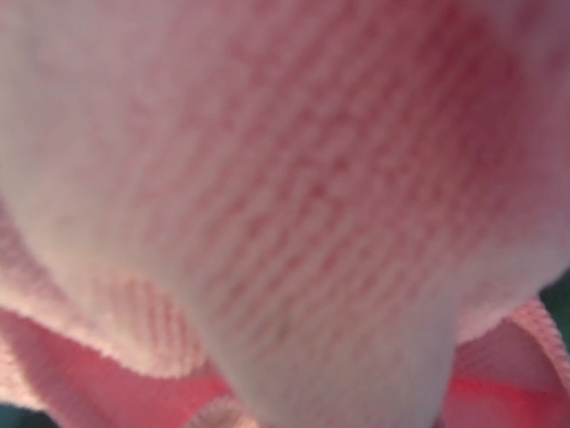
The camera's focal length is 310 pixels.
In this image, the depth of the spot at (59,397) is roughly 8 centimetres.
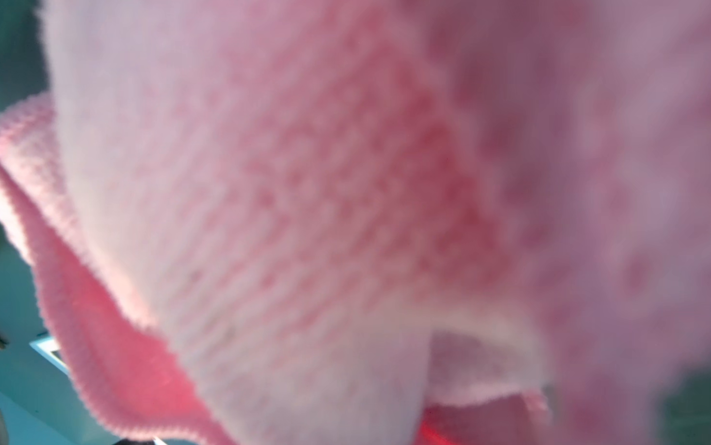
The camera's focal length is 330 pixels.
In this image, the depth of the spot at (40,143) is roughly 6 centimetres.
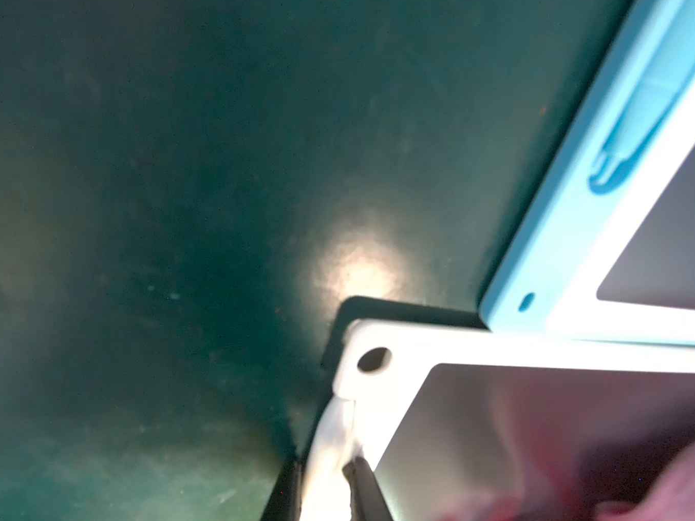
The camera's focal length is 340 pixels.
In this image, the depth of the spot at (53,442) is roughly 7 centimetres.
